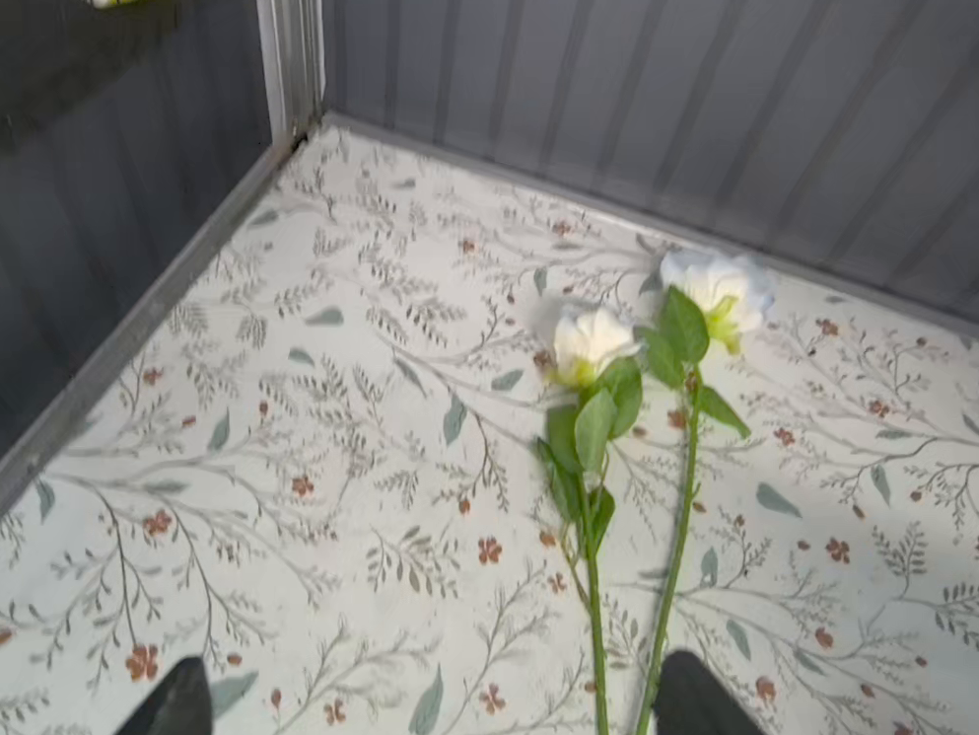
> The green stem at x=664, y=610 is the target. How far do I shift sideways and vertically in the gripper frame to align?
Shift 0.143 metres right and 0.240 metres down.
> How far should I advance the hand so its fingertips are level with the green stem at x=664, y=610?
I'd say 0.219 metres.
